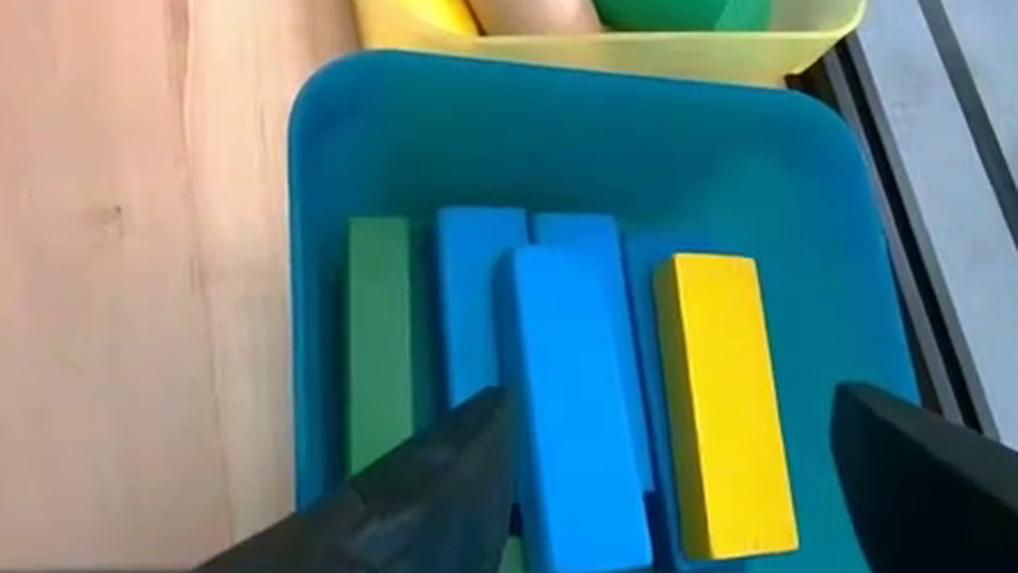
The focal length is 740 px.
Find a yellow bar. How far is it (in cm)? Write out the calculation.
Position in the image: (720, 400)
Opposite edges: (707, 253), (741, 557)
Size in the image = √((741 − 707)² + (557 − 253)²) = 306 px
Physical size ≈ 7.5 cm
Depth = focal length × physical size ÷ size in the image = 740 × 7.5 ÷ 306 = 18.1 cm
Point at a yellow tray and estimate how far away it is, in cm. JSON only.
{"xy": [827, 7], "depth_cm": 19.5}
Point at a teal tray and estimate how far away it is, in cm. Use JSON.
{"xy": [345, 144], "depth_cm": 15.0}
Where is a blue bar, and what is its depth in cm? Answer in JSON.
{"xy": [569, 407], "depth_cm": 17.2}
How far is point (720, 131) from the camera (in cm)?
17.7
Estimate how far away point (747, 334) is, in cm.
19.0
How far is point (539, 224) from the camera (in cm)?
19.2
